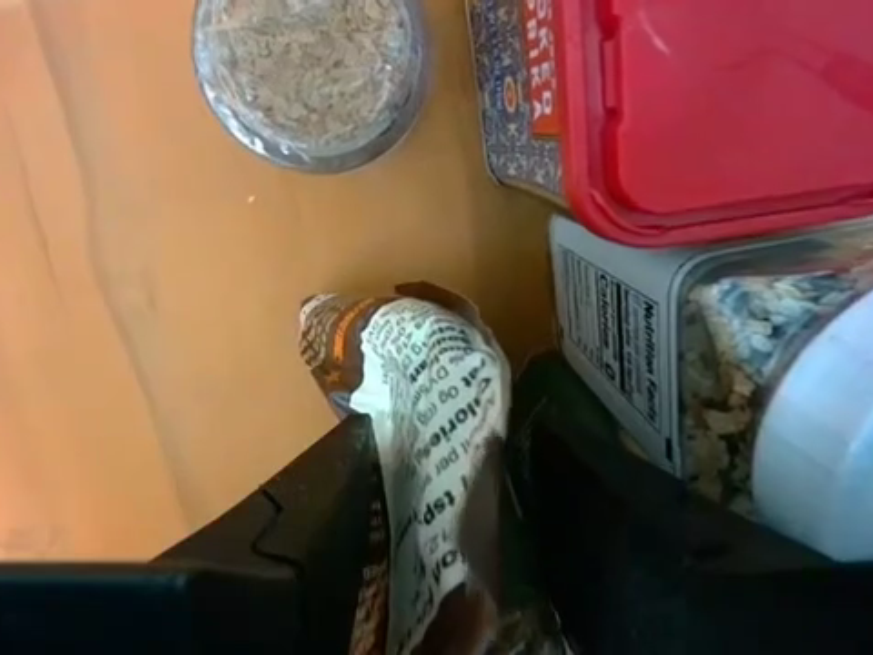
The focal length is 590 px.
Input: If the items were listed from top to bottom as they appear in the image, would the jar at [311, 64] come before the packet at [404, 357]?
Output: yes
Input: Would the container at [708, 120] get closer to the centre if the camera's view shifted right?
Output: yes
